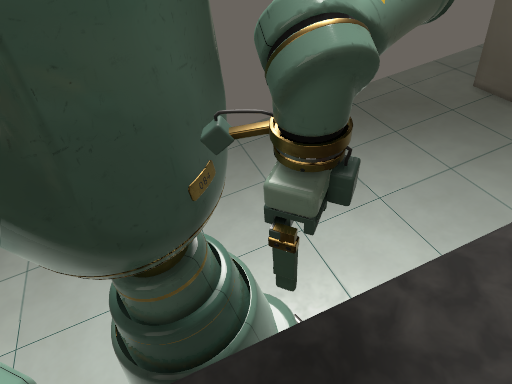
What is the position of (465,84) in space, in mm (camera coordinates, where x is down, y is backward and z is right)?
(-689, -2263, 1344)

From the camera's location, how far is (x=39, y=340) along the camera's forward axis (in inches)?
52.58

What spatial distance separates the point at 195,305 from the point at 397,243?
1046mm

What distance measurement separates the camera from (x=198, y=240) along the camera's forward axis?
2.041 ft

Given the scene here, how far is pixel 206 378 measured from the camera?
413 millimetres

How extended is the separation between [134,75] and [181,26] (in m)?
0.09

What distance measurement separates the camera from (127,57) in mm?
313

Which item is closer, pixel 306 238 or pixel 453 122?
pixel 306 238

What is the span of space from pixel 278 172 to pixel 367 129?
1.90 metres

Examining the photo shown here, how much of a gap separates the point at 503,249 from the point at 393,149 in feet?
4.86

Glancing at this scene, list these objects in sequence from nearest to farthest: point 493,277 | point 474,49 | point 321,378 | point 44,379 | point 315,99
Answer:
point 315,99, point 321,378, point 493,277, point 44,379, point 474,49

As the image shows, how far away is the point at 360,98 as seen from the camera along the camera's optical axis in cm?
233.4

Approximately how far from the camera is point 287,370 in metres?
0.41

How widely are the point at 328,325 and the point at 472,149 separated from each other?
171.5 cm

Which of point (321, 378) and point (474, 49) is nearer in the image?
point (321, 378)

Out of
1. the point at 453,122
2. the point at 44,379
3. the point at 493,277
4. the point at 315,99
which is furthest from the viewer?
the point at 453,122

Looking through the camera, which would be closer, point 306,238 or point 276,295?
point 276,295

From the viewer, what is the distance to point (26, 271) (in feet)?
5.30

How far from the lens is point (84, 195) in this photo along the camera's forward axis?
1.029ft

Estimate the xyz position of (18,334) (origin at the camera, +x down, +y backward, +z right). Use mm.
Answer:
(553, -1370, -922)

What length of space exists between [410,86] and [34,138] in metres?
2.50

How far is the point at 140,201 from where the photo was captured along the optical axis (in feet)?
1.21

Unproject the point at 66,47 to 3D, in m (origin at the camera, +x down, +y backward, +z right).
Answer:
(-0.108, -0.263, -0.141)
